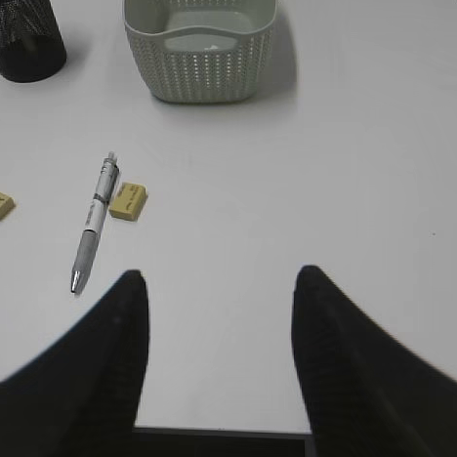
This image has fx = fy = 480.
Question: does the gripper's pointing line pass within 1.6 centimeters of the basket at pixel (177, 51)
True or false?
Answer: False

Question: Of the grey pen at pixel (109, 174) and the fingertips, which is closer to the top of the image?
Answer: The grey pen at pixel (109, 174) is closer to the top edge than the fingertips.

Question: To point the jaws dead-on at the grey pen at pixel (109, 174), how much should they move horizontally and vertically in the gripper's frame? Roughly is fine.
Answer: You'd move 0.10 meters to the left and 0.08 meters down.

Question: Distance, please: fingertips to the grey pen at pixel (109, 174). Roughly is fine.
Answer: 0.33 meters.

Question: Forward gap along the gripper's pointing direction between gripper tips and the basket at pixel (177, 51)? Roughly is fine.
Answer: About 0.35 meters, forward only.

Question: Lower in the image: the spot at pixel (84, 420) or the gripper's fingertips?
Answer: In the image, the spot at pixel (84, 420) appears lower than the gripper's fingertips.

